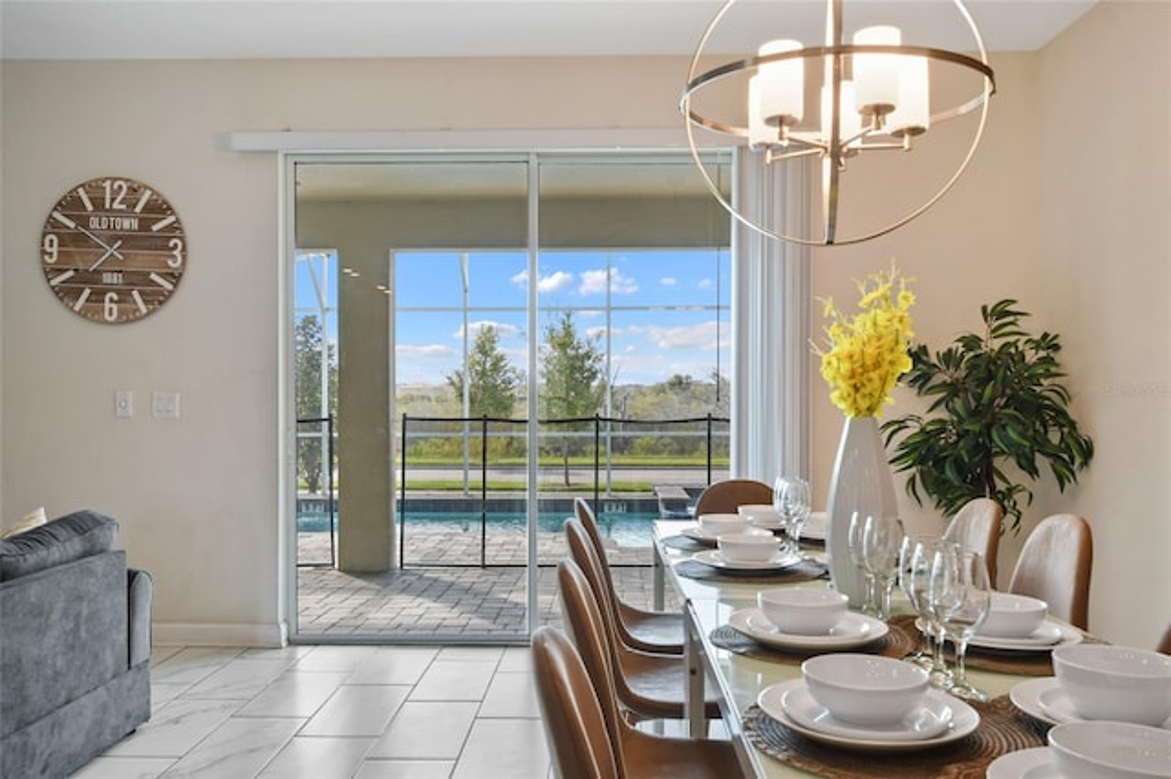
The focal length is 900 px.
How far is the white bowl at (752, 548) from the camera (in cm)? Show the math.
Endpoints: (717, 546), (780, 544)
Physical size ≈ 17.1 cm
Size in pixels = sqrt((780 - 717)^2 + (546 - 544)^2) = 63 px
Distance = focal length * physical size / size in pixels = 900 * 17.1 / 63 = 244.3 cm
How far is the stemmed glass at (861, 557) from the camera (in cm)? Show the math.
Endpoints: (859, 512), (863, 613)
Physical size ≈ 20.4 cm
Size in pixels = sqrt((863 - 859)^2 + (613 - 512)^2) = 101 px
Distance = focal length * physical size / size in pixels = 900 * 20.4 / 101 = 181.8 cm
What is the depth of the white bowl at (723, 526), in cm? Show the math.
Endpoints: (697, 528), (749, 522)
Physical size ≈ 16.9 cm
Size in pixels = sqrt((749 - 697)^2 + (528 - 522)^2) = 52 px
Distance = focal length * physical size / size in pixels = 900 * 16.9 / 52 = 292.5 cm
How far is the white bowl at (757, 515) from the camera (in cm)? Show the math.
Endpoints: (739, 515), (779, 515)
Physical size ≈ 14.0 cm
Size in pixels = 779 - 739 = 40 px
Distance = focal length * physical size / size in pixels = 900 * 14.0 / 40 = 315.0 cm
